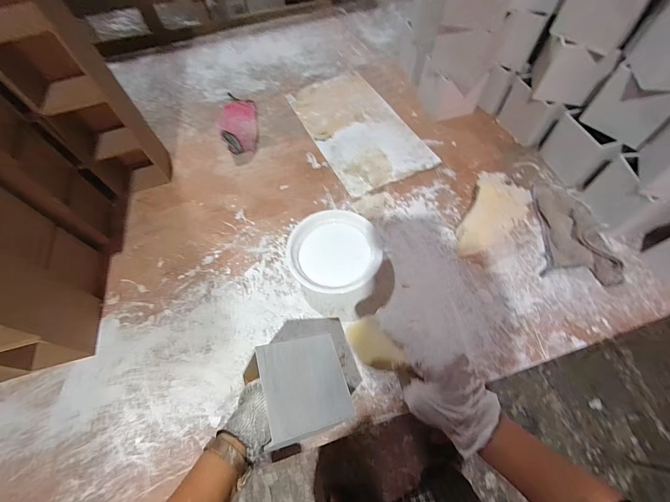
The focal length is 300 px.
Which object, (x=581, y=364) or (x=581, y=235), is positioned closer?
(x=581, y=235)

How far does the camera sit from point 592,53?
1.846 feet

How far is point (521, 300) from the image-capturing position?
1.794 ft

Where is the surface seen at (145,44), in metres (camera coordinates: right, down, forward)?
(-0.655, -0.712, 1.044)

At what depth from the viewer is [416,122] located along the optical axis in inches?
30.84

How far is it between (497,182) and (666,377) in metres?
1.05

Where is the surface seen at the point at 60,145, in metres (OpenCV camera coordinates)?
(-0.521, -0.200, 0.573)

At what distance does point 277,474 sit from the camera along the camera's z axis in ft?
3.35

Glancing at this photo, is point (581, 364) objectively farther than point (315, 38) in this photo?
Yes

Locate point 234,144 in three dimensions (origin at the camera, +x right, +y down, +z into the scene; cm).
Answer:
(-24.4, -25.9, 73.6)

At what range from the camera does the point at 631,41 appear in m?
0.53

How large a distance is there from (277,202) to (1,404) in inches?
23.42

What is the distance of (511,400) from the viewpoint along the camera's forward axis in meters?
1.06

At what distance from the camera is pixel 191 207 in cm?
68.6

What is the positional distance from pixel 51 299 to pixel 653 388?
171.0 cm

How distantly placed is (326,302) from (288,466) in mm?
804

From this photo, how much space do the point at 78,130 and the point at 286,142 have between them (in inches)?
16.71

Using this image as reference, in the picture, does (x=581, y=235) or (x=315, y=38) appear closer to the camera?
(x=581, y=235)

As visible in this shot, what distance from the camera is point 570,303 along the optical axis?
536mm

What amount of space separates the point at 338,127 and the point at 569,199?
1.796 ft

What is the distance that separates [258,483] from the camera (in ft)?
3.32

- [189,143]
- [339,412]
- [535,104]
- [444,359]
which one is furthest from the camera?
[189,143]

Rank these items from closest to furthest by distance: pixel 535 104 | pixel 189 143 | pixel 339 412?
pixel 339 412, pixel 535 104, pixel 189 143
